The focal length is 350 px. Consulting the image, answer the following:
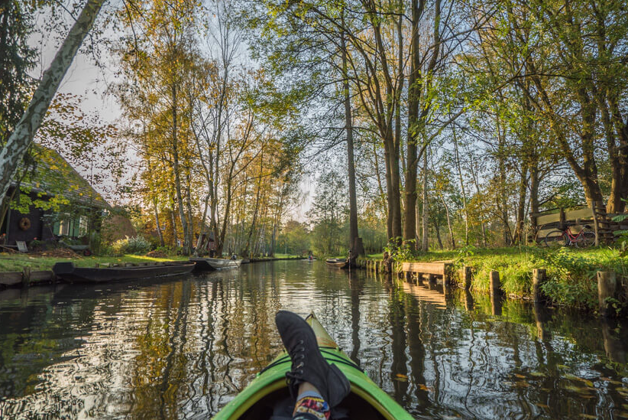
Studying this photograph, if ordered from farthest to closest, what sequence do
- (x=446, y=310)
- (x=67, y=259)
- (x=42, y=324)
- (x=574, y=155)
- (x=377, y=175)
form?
(x=377, y=175) > (x=67, y=259) > (x=574, y=155) > (x=446, y=310) > (x=42, y=324)

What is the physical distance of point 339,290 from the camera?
1027 cm

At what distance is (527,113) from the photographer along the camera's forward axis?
784 centimetres

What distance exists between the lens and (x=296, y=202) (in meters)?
34.1

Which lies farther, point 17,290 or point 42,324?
point 17,290

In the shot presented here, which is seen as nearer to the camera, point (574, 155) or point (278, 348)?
point (278, 348)

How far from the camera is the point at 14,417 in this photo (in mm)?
2437

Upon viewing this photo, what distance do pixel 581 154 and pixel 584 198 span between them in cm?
1169

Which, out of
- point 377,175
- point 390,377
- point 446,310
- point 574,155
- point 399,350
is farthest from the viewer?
point 377,175

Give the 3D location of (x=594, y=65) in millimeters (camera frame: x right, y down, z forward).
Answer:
(6146, -3179, 7719)

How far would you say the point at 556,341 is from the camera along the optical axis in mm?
4397

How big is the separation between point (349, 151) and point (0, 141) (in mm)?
14073

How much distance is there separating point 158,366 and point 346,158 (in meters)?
16.3

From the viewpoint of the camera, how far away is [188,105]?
63.3 ft

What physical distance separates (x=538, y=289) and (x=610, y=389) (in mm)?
4028

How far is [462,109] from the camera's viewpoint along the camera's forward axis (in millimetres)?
8103

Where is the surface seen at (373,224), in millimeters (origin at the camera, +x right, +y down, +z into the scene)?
(5381, 1288, 31492)

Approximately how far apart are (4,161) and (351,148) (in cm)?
1301

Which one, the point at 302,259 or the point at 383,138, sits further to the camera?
the point at 302,259

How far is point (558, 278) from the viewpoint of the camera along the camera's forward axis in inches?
250

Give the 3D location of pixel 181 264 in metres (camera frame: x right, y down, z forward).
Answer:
(-5.58, 2.27, 14.50)

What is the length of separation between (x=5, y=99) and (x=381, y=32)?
15.5m

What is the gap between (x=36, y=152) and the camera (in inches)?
474
